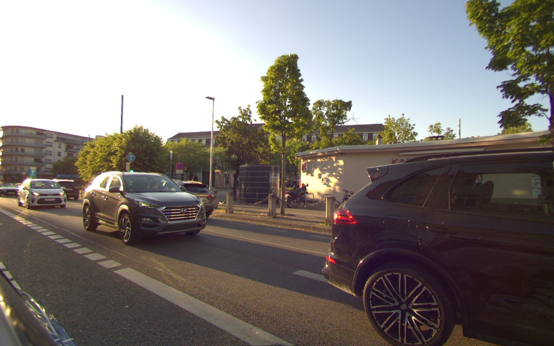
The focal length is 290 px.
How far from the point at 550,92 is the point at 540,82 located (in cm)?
138

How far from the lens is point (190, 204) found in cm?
675

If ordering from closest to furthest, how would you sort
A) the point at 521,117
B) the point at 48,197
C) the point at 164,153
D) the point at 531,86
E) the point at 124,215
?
the point at 124,215 < the point at 531,86 < the point at 521,117 < the point at 48,197 < the point at 164,153

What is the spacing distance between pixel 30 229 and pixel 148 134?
2502cm

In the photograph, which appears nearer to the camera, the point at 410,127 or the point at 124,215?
the point at 124,215

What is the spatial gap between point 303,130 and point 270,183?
6763 millimetres

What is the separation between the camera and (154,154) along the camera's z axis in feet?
102

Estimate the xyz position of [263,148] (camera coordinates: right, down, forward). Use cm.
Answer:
(-88, -219, 2743)

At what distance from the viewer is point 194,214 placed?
6.88 meters

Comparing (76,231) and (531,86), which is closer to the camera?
(531,86)

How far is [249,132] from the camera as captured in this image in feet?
74.7

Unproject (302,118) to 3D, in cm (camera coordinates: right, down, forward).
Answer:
(140, -241, 1333)

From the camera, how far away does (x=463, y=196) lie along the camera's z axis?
249 cm

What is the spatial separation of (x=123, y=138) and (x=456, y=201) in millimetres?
32181

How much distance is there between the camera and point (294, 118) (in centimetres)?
1243

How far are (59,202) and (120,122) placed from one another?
18.9 metres

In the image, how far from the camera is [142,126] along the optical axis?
31.1m

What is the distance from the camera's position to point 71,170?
222 ft

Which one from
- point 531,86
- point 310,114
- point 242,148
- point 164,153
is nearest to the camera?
point 531,86

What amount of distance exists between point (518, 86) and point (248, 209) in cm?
1250

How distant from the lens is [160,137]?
31.1 metres

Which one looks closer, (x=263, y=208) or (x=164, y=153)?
(x=263, y=208)

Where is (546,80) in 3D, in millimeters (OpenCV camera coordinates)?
(6873, -2245, 7226)
